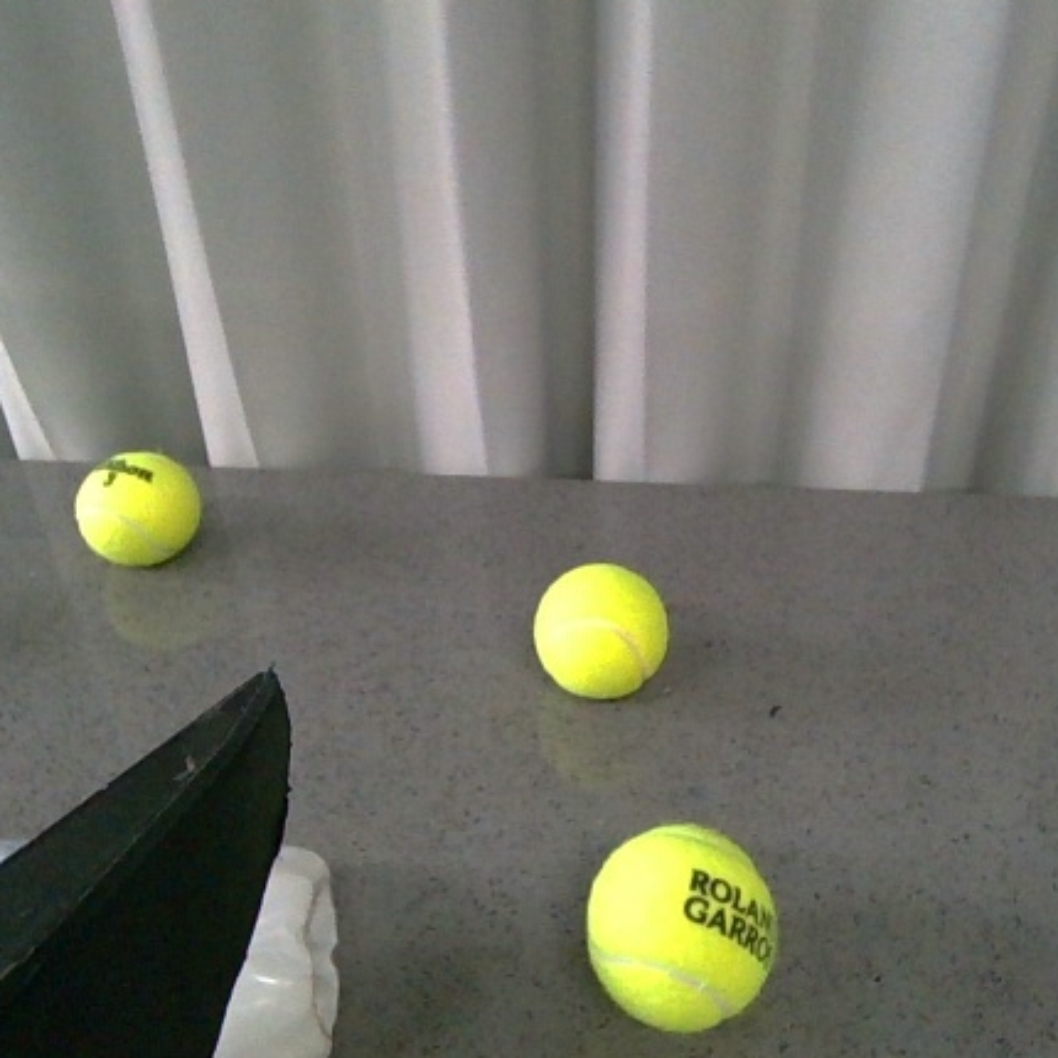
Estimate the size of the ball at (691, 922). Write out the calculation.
Real size ≈ 6.6 cm
Endpoints: (599, 973), (763, 883)
Size in the image = sqrt((763 - 599)^2 + (973 - 883)^2) = 187 px
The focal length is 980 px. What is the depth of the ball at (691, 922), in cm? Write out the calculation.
Depth = focal length * real size / size in the image = 980 * 6.6 / 187 = 34.6 cm
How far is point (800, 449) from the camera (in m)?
0.72
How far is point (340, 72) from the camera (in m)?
0.60
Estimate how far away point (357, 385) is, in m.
0.73
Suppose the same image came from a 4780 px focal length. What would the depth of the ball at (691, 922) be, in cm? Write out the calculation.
Depth = focal length * real size / size in the image = 4780 * 6.6 / 187 = 168.7 cm
